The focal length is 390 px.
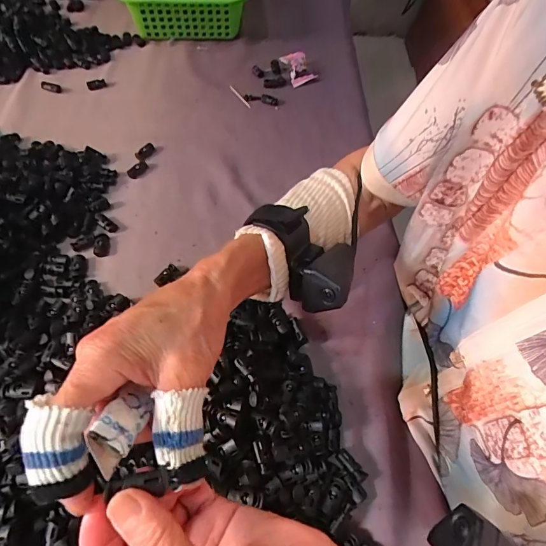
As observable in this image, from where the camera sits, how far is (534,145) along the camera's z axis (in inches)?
8.70

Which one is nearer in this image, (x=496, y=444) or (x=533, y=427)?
(x=533, y=427)

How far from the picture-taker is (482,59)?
0.750 ft

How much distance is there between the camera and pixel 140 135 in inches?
21.68

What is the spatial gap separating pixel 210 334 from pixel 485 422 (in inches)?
7.56

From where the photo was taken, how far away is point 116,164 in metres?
0.52

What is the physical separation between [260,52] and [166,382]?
2.251 feet

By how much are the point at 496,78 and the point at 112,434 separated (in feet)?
0.90

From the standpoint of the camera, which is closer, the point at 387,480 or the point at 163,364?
the point at 163,364

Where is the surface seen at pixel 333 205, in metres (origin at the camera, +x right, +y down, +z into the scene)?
(0.051, -0.056, 0.327)

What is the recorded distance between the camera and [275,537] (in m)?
0.19

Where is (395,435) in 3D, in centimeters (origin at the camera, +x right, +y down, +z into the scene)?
(11.0, 14.6, 35.0)

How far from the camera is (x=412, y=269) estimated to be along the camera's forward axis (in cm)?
35.7

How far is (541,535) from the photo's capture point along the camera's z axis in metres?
0.23

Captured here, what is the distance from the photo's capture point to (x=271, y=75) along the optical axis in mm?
631

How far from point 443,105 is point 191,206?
317 mm

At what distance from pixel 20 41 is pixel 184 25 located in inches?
9.96

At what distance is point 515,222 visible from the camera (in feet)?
0.73

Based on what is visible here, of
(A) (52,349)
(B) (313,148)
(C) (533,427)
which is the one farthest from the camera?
(B) (313,148)

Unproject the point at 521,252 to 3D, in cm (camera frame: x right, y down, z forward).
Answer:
(14.5, -1.2, 22.7)

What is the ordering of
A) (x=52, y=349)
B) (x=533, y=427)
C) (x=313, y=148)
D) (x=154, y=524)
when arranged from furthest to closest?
(x=313, y=148) > (x=52, y=349) > (x=533, y=427) > (x=154, y=524)

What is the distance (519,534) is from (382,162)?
0.27 metres

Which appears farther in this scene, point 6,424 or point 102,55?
point 102,55
